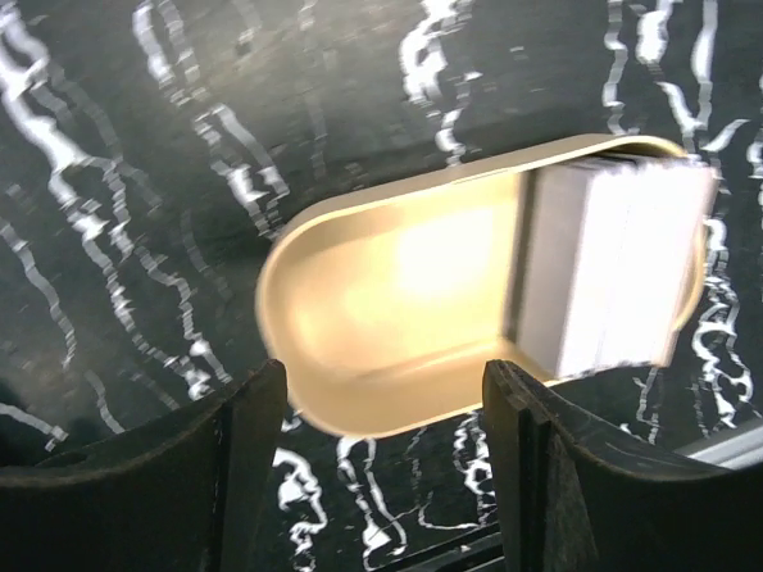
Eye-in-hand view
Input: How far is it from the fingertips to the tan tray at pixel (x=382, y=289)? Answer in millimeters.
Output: 94 mm
